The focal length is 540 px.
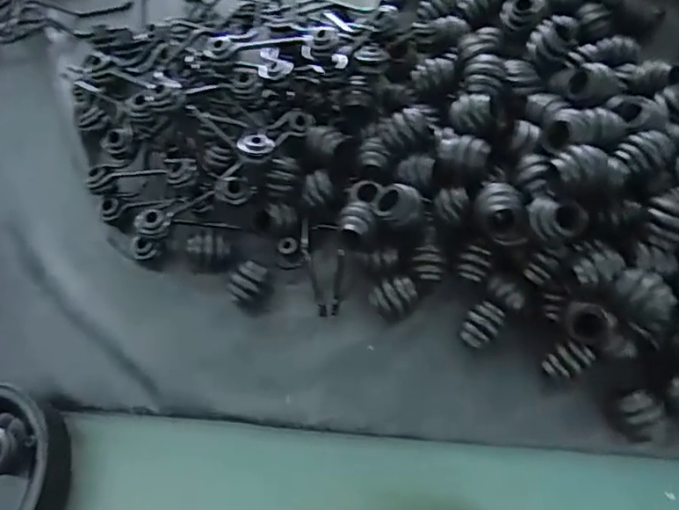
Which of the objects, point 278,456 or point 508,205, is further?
point 278,456

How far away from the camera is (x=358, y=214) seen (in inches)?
23.67

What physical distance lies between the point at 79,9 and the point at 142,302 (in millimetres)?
492

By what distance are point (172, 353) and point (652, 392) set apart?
51.5cm

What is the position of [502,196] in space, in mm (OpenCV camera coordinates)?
(166, -59, 551)

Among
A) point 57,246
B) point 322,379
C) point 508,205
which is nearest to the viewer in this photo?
point 508,205

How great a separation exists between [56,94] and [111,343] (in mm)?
372

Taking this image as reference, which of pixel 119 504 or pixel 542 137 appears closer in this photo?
pixel 542 137

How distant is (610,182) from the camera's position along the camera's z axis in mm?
546

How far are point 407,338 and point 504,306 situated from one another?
11.5cm

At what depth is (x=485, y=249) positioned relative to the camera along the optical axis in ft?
1.989

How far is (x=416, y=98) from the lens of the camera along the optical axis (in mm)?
696

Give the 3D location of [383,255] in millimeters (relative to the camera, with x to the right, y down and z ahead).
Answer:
(50, 1, 616)

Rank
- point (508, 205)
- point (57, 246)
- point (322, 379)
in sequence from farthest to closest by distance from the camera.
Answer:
point (57, 246), point (322, 379), point (508, 205)

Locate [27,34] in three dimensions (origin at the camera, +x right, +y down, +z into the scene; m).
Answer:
(-0.457, -0.323, 0.803)

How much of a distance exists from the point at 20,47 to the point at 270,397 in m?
0.639

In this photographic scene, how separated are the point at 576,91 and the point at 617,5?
0.210 meters

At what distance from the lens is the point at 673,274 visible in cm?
54.0

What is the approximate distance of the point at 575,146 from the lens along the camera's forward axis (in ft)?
1.712

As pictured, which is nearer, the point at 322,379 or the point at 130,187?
the point at 322,379

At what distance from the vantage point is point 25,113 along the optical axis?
75.5cm

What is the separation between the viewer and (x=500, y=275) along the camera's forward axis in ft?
1.961

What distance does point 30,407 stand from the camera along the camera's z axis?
1.857ft
